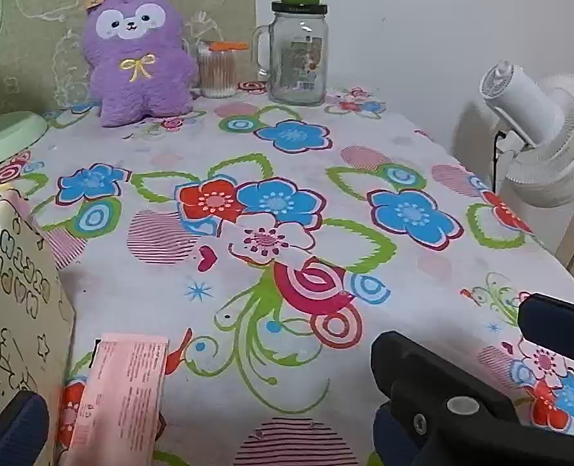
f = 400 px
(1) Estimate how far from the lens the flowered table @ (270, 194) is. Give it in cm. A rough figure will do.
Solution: By my estimate, the flowered table @ (270, 194) is 33 centimetres from the camera.
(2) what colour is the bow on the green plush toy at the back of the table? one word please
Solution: yellow
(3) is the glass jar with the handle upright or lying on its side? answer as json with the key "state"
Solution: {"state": "upright"}
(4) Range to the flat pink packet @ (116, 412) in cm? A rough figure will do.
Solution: The camera depth at the flat pink packet @ (116, 412) is 16 centimetres.
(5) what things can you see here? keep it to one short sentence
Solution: a plush toy, a small tub of thin sticks, a glass mug jar, a pink packet, a spotted yellowish object, a white fan and black gripper parts around a flowery tablecloth.
